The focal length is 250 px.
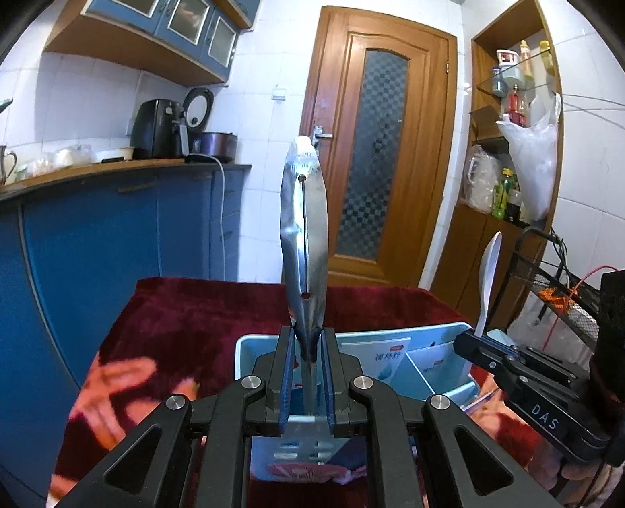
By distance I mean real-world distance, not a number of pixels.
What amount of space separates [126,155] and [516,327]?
4.418 feet

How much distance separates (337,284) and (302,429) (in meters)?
1.41

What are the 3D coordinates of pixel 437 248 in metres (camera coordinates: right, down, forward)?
(0.757, -0.044, 1.375)

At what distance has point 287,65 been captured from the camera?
3.723 feet

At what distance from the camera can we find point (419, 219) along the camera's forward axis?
134.3 centimetres

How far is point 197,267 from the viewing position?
1.01 metres

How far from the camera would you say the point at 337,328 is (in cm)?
34.5

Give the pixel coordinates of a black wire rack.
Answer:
(557, 292)

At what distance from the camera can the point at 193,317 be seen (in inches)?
11.97

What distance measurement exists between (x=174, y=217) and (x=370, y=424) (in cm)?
89.1

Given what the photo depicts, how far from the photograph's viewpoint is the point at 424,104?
1.12m

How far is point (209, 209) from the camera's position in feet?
3.38

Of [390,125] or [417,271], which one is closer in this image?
[390,125]

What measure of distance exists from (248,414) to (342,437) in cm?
3.1

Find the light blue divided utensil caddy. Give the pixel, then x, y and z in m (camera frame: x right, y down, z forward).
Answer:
[432, 366], at (0.111, 0.102, 0.193)

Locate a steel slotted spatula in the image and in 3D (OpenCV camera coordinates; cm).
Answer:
[305,219], at (-0.3, -1.4, 10.5)

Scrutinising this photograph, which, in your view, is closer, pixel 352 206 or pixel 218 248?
pixel 218 248

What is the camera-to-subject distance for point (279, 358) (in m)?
0.09

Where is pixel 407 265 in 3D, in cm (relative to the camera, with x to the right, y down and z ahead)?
(57.5, 6.2, 143.2)

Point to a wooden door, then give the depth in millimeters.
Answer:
(380, 155), 1256 millimeters

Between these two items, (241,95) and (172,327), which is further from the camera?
(241,95)
